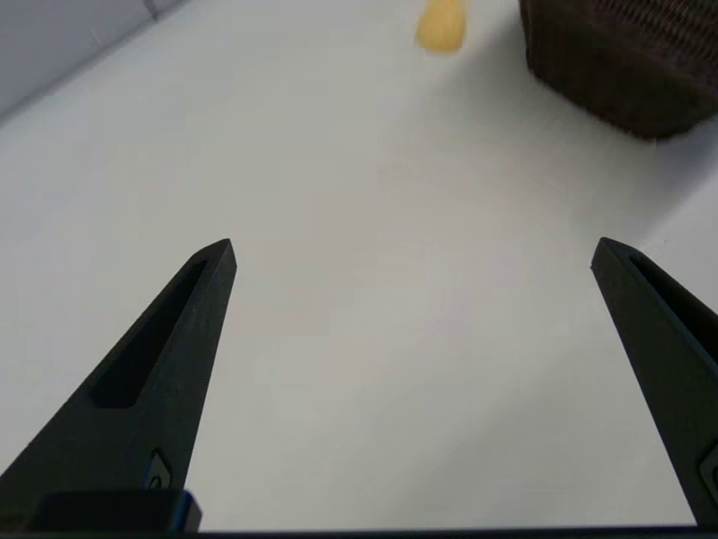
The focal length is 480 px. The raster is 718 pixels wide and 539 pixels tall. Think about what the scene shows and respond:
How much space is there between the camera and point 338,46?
1.418 ft

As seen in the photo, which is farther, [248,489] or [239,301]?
[239,301]

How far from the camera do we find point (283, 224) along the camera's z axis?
38.7cm

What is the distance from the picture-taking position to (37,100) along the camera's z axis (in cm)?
43.8

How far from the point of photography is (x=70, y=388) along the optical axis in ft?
1.189

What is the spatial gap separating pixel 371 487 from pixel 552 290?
0.193 meters

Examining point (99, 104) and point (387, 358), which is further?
point (99, 104)

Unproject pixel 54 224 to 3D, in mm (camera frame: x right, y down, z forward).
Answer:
(-246, -36, 402)

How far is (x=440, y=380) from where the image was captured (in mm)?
343

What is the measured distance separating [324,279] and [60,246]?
0.705 ft

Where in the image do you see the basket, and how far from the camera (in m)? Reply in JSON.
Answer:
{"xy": [654, 67], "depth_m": 0.302}

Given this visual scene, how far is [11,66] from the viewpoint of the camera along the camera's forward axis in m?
0.408

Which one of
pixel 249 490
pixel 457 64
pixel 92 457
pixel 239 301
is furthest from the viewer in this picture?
pixel 457 64

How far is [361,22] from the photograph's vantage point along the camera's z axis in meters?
0.438

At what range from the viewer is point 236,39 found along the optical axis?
44.2cm

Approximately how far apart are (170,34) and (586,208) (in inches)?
15.57

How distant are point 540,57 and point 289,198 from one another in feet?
0.759

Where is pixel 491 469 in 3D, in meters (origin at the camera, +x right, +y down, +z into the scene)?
(0.091, 0.137, 0.323)
